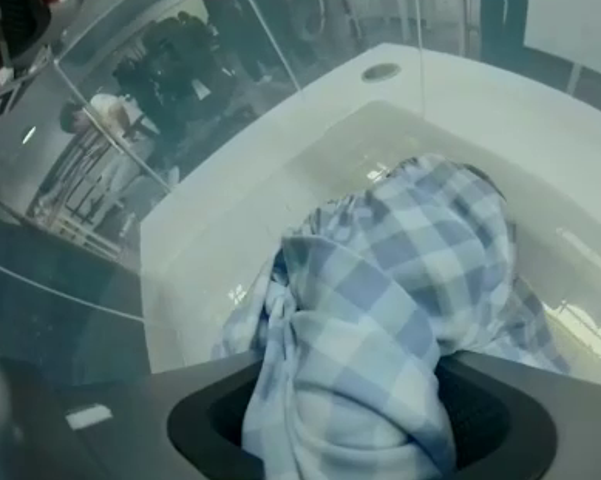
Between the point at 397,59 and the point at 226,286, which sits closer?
the point at 226,286

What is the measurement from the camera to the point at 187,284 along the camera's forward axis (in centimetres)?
28.1

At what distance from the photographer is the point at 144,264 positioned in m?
0.359

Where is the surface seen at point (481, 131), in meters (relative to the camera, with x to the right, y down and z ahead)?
(0.181, -0.113, 0.178)

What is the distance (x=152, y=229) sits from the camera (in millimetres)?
399

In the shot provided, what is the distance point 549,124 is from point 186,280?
45.7cm

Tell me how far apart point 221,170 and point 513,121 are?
0.407 meters

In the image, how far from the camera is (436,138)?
20.3cm

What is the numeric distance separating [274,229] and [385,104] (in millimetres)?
218

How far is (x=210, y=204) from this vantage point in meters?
0.337

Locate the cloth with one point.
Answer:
(407,247)

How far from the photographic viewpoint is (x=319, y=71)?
40.7cm

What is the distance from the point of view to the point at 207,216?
0.326 metres

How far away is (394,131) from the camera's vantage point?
234 mm

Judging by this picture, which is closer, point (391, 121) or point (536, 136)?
point (536, 136)

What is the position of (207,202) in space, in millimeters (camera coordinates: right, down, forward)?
(-138, -53, 344)

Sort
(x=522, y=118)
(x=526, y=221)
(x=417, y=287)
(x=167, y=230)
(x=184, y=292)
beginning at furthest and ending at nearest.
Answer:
(x=167, y=230), (x=184, y=292), (x=522, y=118), (x=526, y=221), (x=417, y=287)

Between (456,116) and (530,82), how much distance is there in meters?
0.136
